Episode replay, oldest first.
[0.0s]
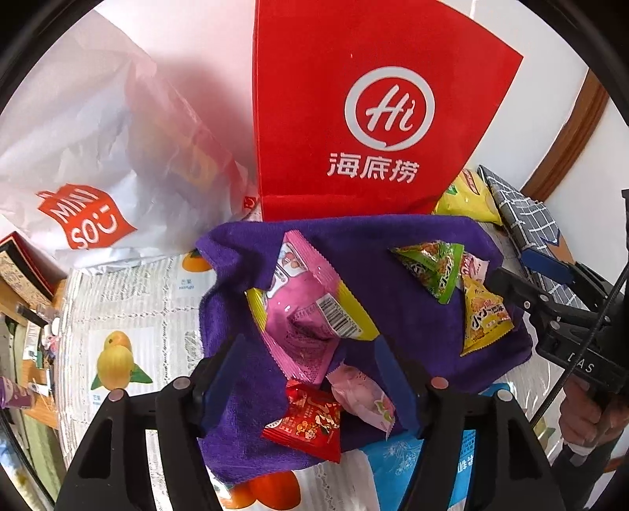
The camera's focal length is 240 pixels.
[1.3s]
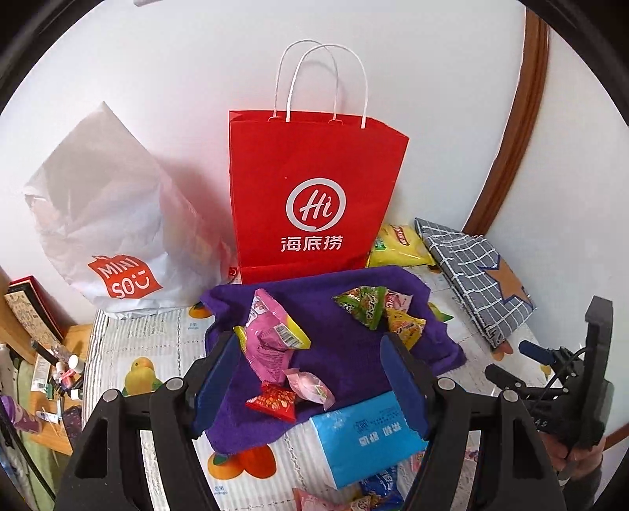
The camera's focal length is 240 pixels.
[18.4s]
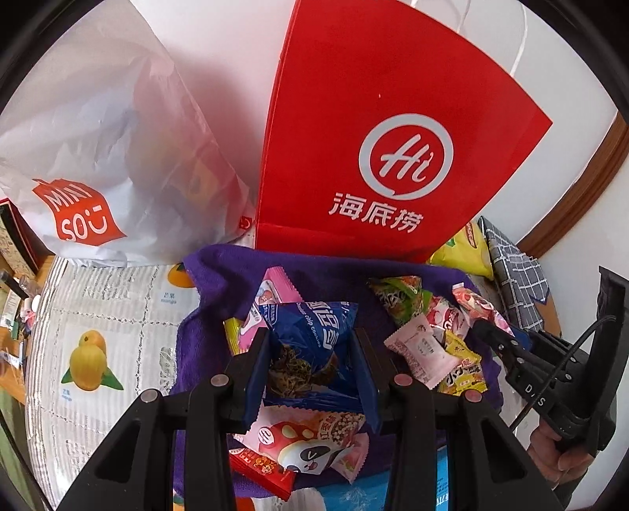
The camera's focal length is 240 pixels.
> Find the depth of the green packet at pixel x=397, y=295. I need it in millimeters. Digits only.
244
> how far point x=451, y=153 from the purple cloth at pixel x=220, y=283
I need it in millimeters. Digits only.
224
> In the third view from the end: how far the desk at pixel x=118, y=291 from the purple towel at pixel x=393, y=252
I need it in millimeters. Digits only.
320
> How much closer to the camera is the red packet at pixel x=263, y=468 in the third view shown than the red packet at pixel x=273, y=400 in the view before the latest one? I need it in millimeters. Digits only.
111
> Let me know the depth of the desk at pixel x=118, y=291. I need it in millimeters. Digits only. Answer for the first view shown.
212
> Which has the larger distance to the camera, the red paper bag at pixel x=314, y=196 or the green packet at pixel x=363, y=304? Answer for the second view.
green packet
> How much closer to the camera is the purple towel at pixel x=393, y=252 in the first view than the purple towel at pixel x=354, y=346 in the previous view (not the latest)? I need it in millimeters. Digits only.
81
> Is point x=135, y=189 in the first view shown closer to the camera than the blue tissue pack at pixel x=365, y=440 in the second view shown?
yes
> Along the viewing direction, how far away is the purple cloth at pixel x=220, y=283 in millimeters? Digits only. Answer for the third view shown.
195
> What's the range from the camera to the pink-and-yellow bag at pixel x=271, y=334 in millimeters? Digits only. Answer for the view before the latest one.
274
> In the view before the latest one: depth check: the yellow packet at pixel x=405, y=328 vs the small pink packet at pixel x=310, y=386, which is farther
yellow packet
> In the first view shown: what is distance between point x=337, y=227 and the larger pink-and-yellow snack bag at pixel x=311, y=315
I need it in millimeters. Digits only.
120
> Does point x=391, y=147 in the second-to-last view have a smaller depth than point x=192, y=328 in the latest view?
no
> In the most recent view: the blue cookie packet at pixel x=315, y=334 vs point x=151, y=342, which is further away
point x=151, y=342
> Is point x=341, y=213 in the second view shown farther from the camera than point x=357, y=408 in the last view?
yes
